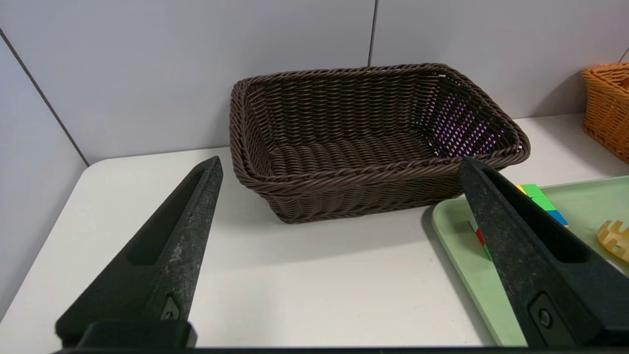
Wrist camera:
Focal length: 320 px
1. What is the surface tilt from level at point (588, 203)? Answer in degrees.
0
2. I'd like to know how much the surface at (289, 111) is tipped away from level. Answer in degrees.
82
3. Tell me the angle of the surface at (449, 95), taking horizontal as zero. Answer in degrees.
76
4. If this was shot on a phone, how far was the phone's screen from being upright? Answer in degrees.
43
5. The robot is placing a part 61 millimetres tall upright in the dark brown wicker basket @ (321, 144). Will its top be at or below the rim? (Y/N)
Y
